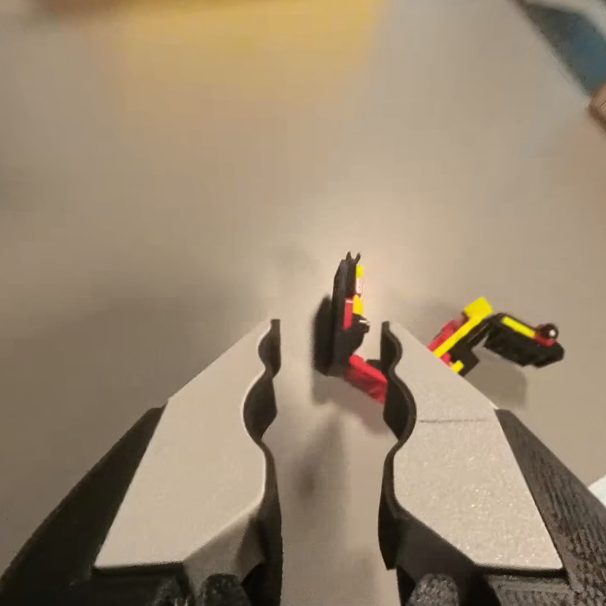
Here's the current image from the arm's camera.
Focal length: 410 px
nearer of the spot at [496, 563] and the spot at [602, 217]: spot at [496, 563]
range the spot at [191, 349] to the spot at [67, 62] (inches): 7.1
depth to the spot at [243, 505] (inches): 2.7
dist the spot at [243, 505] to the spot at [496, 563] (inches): 1.7
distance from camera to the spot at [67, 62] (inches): 9.8
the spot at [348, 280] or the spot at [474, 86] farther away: spot at [474, 86]
